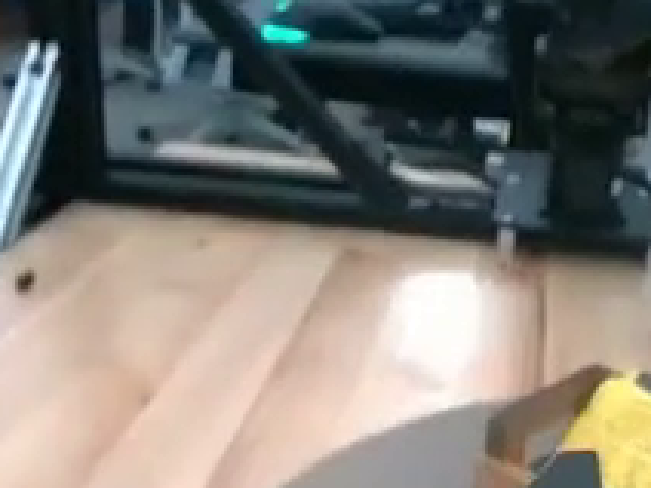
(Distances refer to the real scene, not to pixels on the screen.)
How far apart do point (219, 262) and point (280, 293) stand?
6.0cm

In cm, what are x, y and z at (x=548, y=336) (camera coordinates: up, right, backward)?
(-5.3, 12.9, -57.0)

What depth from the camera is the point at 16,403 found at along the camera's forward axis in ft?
1.601

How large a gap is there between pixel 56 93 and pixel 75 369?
0.905 ft

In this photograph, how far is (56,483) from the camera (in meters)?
0.427

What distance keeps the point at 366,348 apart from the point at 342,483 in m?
0.135

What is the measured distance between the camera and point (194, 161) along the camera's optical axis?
0.816m

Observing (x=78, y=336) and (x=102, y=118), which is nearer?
(x=78, y=336)

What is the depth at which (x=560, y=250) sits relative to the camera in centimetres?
70.8

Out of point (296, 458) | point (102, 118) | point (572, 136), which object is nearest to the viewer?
point (296, 458)

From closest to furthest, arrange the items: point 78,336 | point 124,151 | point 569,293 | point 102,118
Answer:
1. point 78,336
2. point 569,293
3. point 102,118
4. point 124,151

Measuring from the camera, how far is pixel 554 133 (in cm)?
69.5

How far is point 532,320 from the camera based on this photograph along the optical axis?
1.935ft

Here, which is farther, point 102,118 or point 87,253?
point 102,118

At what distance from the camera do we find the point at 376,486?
419 millimetres

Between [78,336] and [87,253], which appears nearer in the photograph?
[78,336]

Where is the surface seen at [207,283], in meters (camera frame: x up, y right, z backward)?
(-0.025, -0.066, -0.630)

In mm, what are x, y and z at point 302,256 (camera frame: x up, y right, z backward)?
(-9, -12, -682)

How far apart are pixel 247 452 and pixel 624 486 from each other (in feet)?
0.587

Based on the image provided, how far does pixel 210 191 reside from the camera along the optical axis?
75.7 centimetres

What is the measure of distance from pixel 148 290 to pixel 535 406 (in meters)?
0.319

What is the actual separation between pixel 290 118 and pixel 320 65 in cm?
36.1

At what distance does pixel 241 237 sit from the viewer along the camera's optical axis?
27.96 inches
